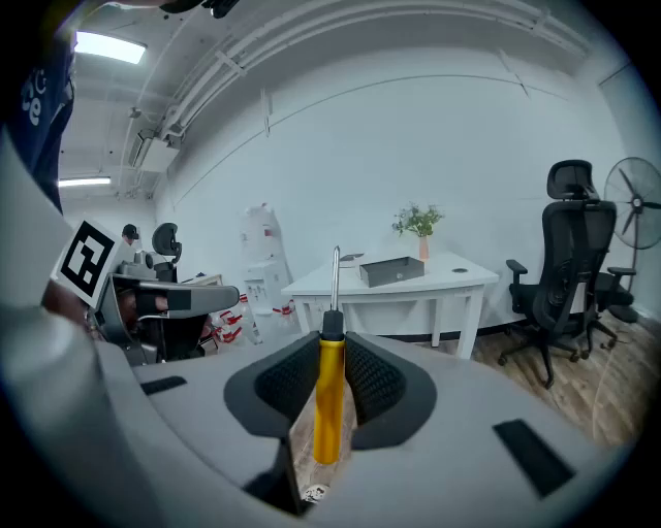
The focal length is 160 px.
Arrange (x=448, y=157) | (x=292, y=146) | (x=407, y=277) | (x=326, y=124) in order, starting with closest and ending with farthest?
(x=407, y=277) < (x=448, y=157) < (x=326, y=124) < (x=292, y=146)

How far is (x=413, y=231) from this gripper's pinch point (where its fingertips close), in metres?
0.94

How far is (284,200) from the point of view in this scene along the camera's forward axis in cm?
132.9

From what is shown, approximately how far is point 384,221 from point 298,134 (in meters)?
1.09

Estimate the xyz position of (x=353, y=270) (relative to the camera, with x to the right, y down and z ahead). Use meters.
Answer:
(0.124, 0.062, 0.885)

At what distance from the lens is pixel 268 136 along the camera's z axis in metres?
1.27

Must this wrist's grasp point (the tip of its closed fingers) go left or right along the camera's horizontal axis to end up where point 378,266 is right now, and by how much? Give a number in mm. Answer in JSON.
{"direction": "right", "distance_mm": 221}

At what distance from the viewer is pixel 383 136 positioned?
3.104 ft

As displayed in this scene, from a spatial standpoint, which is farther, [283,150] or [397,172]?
[283,150]

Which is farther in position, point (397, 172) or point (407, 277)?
point (397, 172)

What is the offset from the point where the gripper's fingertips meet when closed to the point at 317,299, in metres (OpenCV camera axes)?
(-0.058, 0.126, 0.580)

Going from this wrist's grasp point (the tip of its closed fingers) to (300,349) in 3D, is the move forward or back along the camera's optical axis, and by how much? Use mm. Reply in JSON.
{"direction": "back", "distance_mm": 24}

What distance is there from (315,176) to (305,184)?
10.9 cm

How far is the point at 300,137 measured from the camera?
45.91 inches

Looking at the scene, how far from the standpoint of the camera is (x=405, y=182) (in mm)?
968

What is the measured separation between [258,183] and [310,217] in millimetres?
711

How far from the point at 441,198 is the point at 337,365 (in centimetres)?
120.5

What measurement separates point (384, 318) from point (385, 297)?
2.630 feet

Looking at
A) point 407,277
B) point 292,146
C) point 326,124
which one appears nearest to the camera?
point 407,277

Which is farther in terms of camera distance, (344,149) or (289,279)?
(289,279)

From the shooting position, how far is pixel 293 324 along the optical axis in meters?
1.16

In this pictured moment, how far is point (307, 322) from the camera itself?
0.74 metres

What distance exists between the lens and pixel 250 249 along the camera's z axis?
1.23 m

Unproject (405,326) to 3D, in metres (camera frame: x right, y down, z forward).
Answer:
(0.625, 0.569, 1.203)

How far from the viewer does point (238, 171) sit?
1.48m

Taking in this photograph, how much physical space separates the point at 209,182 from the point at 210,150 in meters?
0.51

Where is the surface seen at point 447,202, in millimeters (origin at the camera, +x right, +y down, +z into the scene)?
(793, -394, 894)
